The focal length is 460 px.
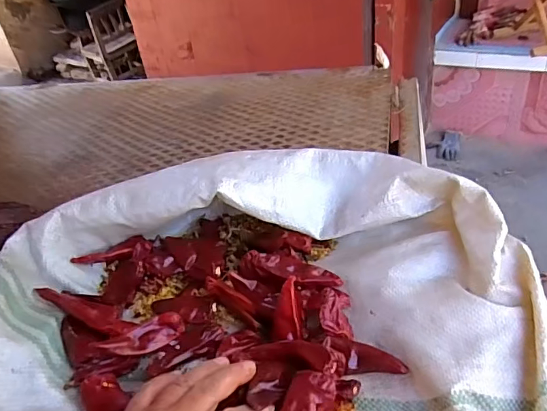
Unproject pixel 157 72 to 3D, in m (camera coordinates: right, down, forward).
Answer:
(-0.515, -0.589, 2.057)

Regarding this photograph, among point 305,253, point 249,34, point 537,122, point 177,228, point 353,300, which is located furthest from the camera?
point 249,34

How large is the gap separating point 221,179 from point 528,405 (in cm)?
36.1

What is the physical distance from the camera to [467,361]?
39.8 centimetres

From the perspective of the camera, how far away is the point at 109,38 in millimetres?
2302

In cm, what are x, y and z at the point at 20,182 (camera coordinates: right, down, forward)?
(-45.8, -4.2, 83.7)

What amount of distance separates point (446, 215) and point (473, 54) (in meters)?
1.235

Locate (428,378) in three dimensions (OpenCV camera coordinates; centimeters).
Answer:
(13.2, 14.8, 39.7)

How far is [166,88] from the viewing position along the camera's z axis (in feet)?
3.657

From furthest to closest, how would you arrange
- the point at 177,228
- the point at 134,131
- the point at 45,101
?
1. the point at 45,101
2. the point at 134,131
3. the point at 177,228

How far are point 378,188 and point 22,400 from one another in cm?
40.6

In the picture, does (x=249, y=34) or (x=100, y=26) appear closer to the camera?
(x=249, y=34)

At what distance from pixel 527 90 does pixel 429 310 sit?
1384 millimetres

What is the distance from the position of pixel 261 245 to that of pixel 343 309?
0.405ft

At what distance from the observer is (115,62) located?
258.1 cm

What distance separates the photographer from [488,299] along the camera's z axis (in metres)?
0.448

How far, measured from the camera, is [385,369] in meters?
0.425

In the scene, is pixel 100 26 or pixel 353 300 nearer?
pixel 353 300

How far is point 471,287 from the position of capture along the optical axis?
466mm

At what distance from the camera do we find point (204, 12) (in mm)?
1779

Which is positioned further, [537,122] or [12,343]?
[537,122]

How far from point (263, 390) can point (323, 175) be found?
27.2 centimetres

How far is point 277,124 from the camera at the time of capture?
0.895 meters
